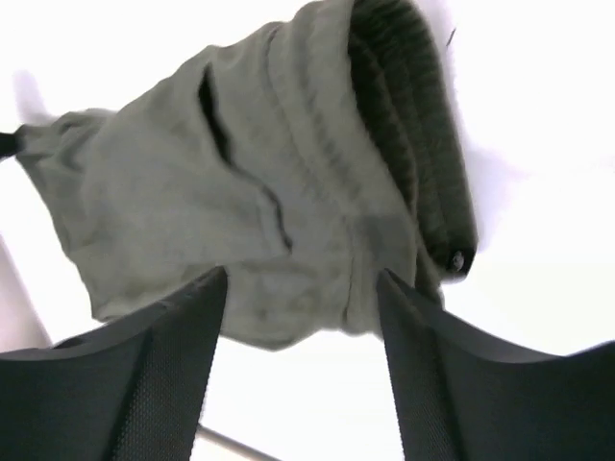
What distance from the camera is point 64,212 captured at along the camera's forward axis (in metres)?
0.43

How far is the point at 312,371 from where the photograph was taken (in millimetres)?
309

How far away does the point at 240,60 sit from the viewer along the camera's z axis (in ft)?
0.64

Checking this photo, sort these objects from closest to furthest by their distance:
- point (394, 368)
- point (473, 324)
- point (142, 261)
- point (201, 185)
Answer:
point (394, 368), point (473, 324), point (201, 185), point (142, 261)

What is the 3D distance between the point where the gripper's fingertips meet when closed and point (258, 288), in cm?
12.2

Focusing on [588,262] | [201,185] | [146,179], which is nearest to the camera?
[588,262]

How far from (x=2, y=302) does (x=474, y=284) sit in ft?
2.66

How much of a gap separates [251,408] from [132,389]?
0.34m

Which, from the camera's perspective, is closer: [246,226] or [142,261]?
[246,226]

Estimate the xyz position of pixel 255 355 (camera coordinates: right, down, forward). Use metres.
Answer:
(-0.056, 0.118, 0.345)

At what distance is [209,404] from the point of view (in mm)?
428

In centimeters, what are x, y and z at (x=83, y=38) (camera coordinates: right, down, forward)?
(-20.4, -16.5, 32.6)

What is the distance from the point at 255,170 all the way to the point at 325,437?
0.25 metres

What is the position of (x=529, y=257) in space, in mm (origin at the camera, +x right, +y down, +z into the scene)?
(108, 15, 189)

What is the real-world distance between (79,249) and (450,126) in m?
0.43

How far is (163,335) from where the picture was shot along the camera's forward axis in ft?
0.29

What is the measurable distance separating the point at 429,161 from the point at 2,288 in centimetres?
80.6

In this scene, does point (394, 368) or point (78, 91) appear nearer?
point (394, 368)

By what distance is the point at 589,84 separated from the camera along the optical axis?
0.15 meters

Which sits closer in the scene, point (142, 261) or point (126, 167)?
point (126, 167)

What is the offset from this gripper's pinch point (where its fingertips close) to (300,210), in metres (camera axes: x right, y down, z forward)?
(-0.003, -0.029, 0.067)

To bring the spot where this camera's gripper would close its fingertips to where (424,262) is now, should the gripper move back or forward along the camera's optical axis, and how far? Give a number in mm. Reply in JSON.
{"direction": "forward", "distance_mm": 35}

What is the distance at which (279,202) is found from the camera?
0.733 feet

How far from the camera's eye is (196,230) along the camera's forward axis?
276 millimetres

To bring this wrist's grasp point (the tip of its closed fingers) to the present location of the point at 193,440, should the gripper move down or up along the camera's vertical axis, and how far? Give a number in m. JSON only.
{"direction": "down", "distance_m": 0.045}

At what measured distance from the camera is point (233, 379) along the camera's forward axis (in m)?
0.38
